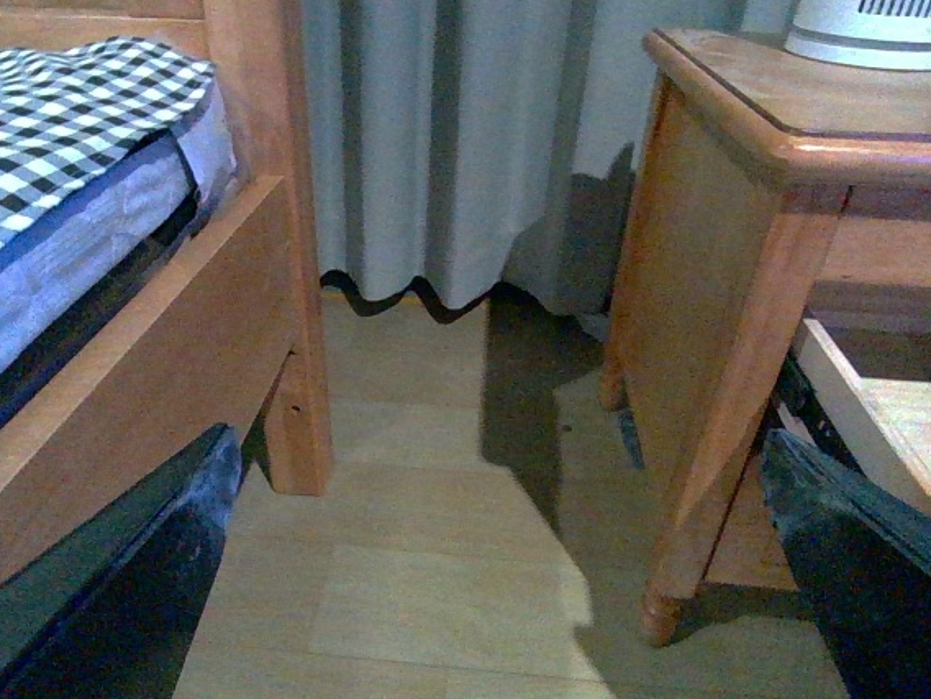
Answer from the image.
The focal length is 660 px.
Is the nightstand at x=718, y=240 located on the left relative to the gripper in this image? (yes/no)
=> no
How far should the hand move laterally to line up with the checked mattress at x=30, y=127, in inches?
=> left: 8.6 inches
How far does the camera sit from the checked mattress at x=30, y=127, in inches?
=> ~13.1 inches
what depth is the nightstand at x=718, y=240 at
Give it in inches.
=> ~18.5 inches
